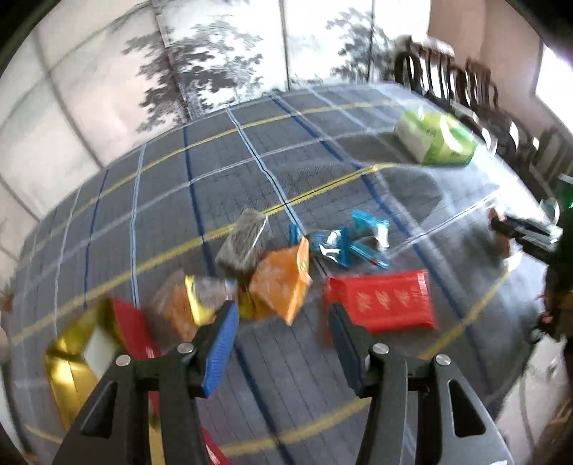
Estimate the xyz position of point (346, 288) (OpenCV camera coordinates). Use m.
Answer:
(0.058, 0.038, 0.192)

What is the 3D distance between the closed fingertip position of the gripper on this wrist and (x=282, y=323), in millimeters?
72

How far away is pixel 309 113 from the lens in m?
0.38

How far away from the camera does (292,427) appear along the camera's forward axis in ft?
0.47

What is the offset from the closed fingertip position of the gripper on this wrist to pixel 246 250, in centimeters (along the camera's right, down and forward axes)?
(-3.2, -3.2, 6.4)

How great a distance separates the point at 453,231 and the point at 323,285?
0.619 ft

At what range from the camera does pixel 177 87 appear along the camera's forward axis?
24.96 inches

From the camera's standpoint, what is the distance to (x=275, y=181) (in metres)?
0.28

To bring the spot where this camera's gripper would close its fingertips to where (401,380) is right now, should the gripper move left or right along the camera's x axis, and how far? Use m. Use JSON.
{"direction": "right", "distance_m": 0.040}

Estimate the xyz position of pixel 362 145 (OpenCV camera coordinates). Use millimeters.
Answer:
(130, -165, 315)

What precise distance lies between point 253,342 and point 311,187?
0.19 m

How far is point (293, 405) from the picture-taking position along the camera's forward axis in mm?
154

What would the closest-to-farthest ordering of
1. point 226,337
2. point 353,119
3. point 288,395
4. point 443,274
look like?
point 226,337 → point 288,395 → point 443,274 → point 353,119

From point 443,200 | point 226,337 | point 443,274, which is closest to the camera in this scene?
point 226,337

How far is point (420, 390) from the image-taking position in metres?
0.06

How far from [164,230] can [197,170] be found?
0.12 metres

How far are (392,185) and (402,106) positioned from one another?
0.34 metres

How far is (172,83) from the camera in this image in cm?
61.0

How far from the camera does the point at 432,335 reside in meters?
0.17

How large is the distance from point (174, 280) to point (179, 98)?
0.85m

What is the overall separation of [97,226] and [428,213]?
0.51 metres

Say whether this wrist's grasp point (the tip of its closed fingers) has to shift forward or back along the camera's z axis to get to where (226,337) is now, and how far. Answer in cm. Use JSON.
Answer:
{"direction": "back", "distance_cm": 3.9}

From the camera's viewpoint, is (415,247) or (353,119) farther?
(353,119)

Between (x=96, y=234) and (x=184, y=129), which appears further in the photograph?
(x=184, y=129)

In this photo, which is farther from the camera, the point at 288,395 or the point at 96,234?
the point at 96,234

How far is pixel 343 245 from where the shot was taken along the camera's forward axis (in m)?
0.21

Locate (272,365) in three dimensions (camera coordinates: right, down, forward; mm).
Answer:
(-9, 104, 174)
